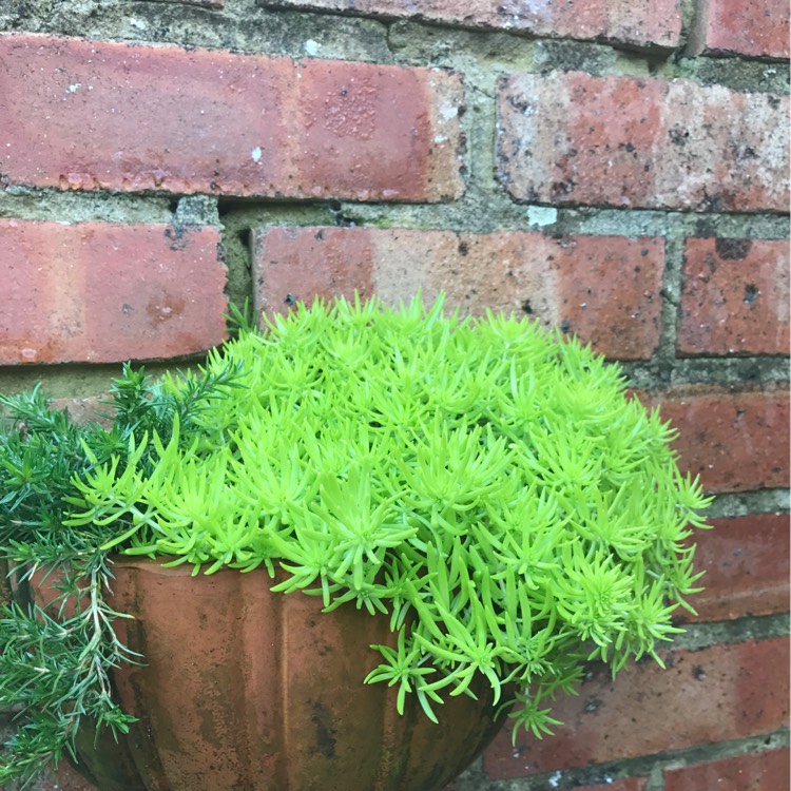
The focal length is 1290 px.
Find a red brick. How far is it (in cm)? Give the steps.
Position in the image: (478, 277)
Opposite edges: (253, 252), (658, 293)
Apparent size = sqrt((658 - 253)**2 + (293 - 252)**2) = 407 px
True size ~ 22.3 cm
Distance from the camera = focal length * true size / apparent size = 1290 * 22.3 / 407 = 70.7 cm
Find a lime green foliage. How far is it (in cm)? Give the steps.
Position in the image: (426, 496)
Opposite edges: (131, 438), (690, 554)
Apparent size = sqrt((690 - 131)**2 + (554 - 438)**2) = 571 px
True size ~ 20.8 cm
Distance from the camera = focal length * true size / apparent size = 1290 * 20.8 / 571 = 47.0 cm
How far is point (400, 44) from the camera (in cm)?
68.2
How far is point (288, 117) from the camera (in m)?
0.663
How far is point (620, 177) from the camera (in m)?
0.725
